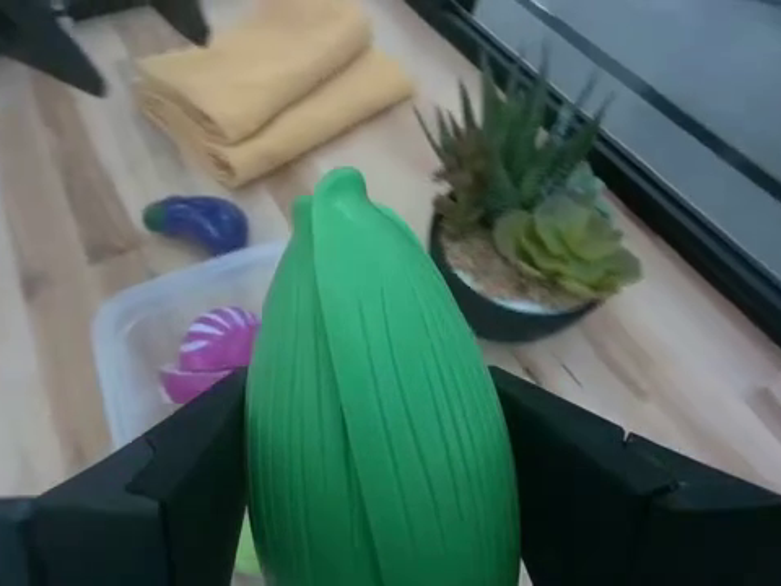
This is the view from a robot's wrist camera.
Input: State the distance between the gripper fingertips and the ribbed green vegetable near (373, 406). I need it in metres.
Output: 0.034
